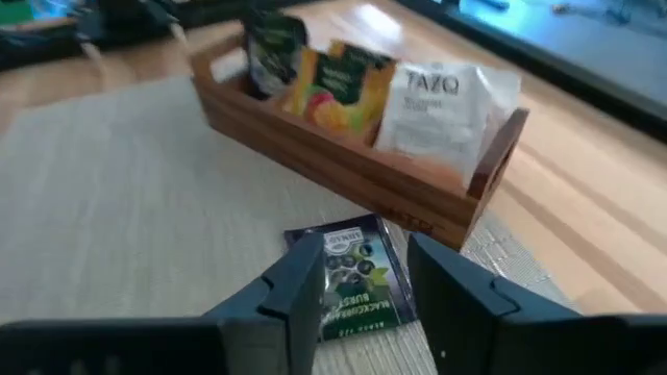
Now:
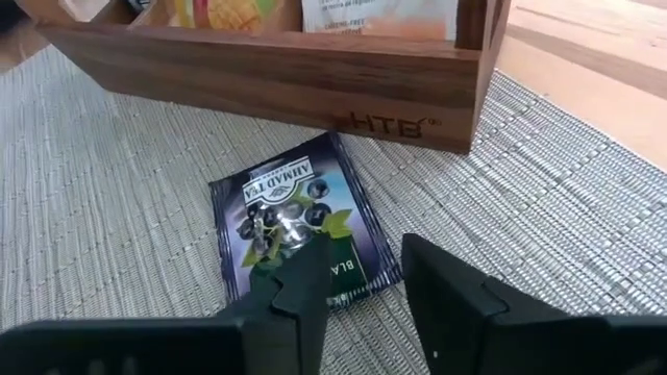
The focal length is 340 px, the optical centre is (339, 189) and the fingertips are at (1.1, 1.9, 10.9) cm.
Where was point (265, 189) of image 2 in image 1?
[328, 243]
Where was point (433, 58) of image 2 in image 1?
[451, 195]
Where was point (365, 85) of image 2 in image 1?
[404, 192]
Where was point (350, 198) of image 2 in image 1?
[388, 261]
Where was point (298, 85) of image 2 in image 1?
[366, 179]
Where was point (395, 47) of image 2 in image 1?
[431, 180]
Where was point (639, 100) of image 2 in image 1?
[570, 258]
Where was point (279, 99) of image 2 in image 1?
[348, 183]
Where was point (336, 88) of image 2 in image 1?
[386, 187]
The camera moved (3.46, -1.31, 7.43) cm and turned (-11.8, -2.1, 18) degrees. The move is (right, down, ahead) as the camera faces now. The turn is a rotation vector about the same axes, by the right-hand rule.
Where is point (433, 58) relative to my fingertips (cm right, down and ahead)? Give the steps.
Same point in image 1: (451, 195)
Lens distortion: small
With the camera's turn undone = (451, 195) rotated by (11.8, 2.1, -18) degrees = (453, 86)
Disparity in y = 86 - 58 = 28 px
Pixels from centre = 86 - 189 = -103 px
Depth = (focal length × move down - pixels from centre × move ahead) / disparity = (340 × (-1.31) - (-103) × 7.43) / 28 = (-445.4 - (-765.29)) / 28 = 319.89 / 28 = 11.4 cm
Right of the camera = (x - centre x) × depth / focal length = (433 - 339) × 11.4 / 340 = 3.2 cm
Down from the camera = (y - centre y) × depth / focal length = (58 - 189) × 11.4 / 340 = -4.4 cm
From the fingertips = (right, down, depth) - fingertips = (3.2, -4.4, 11.4) - (1.1, 1.9, 10.9) = (2.1, -6.3, 0.5) cm
Between the fingers? no
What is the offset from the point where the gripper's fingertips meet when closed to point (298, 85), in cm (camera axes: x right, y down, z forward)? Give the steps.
Same point in image 1: (366, 179)
Lens distortion: small
With the camera's turn undone = (366, 179) rotated by (11.8, 2.1, -18) degrees = (364, 98)
Disparity in x = 364 - 298 = 66 px
Pixels from centre = 364 - 339 = 25 px
Depth = (focal length × move right - pixels from centre × move ahead) / disparity = (340 × 3.46 - 25 × 7.43) / 66 = (1176.4 - 185.75) / 66 = 990.65 / 66 = 15.0 cm
Right of the camera = (x - centre x) × depth / focal length = (298 - 339) × 15.0 / 340 = -1.8 cm
Down from the camera = (y - centre y) × depth / focal length = (85 - 189) × 15.0 / 340 = -4.6 cm
From the fingertips = (right, down, depth) - fingertips = (-1.8, -4.6, 15.0) - (1.1, 1.9, 10.9) = (-2.9, -6.5, 4.1) cm
Between the fingers? no
